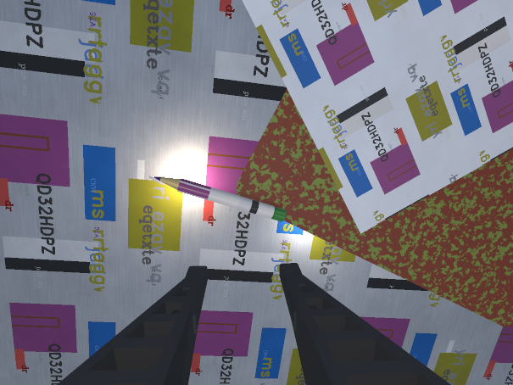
The arm brings its fingertips to the pen by translating the gripper 13 mm left, 13 mm up and 81 mm forward.
The arm brings its fingertips to the sheet of paper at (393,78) by translating the gripper 114 mm right, 101 mm up and 95 mm forward.
The planar move that aligns the end effector with the surface at (28,65) is 144 mm left and 106 mm up.
For alignment with the surface at (345,252), the direction of travel is right.
From the hand's current position, the surface at (185,231) is to the left.
